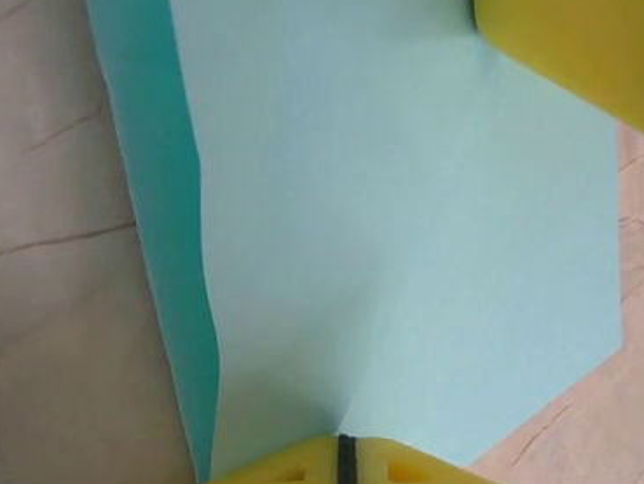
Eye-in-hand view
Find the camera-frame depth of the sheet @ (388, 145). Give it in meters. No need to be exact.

0.09 meters

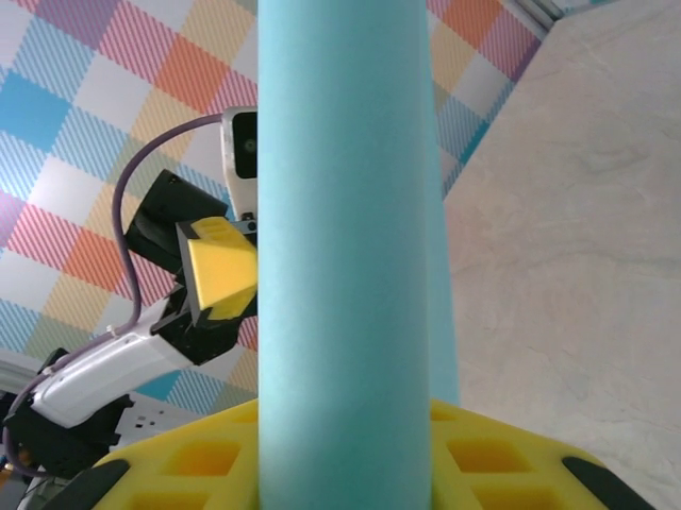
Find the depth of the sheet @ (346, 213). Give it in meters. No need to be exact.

0.05 meters

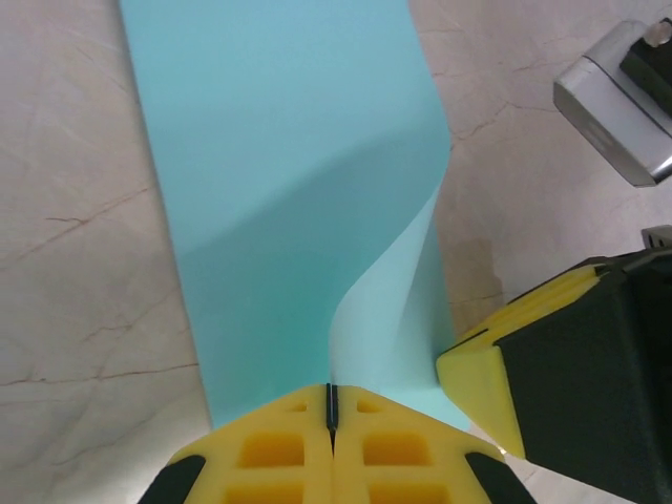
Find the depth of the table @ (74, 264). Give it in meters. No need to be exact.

0.10 meters

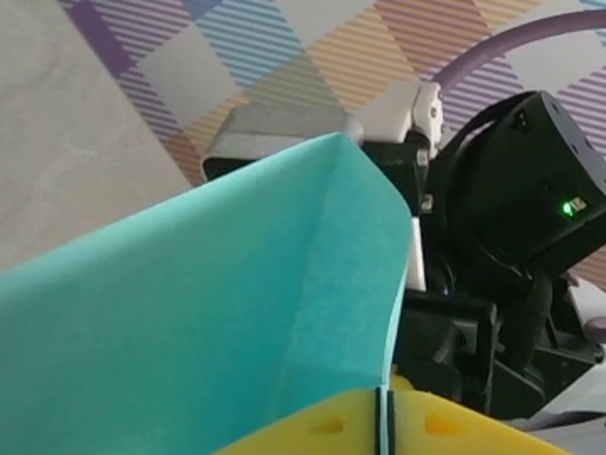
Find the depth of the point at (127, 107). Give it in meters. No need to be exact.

0.68 meters

